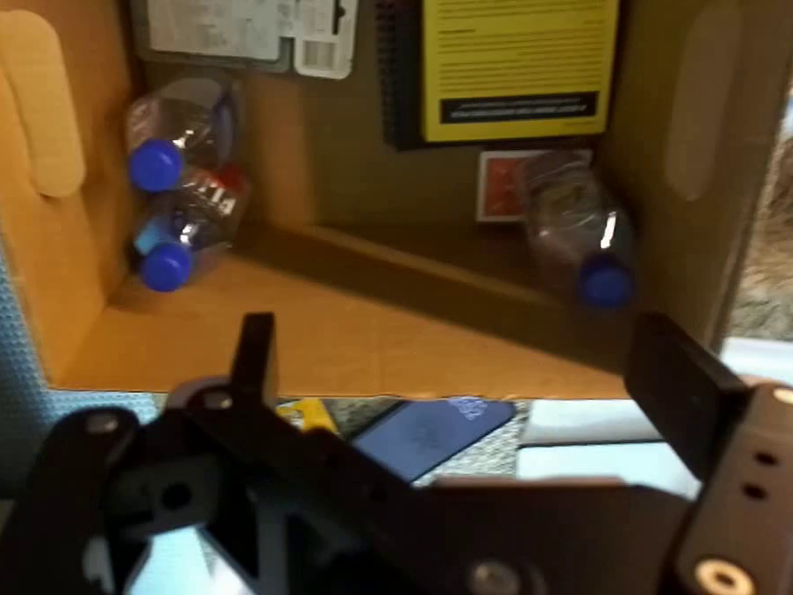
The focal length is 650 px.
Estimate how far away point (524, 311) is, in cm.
46.2
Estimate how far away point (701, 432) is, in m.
0.130
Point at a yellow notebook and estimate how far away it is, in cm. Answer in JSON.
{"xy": [522, 43], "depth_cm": 48.6}
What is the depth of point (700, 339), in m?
0.356
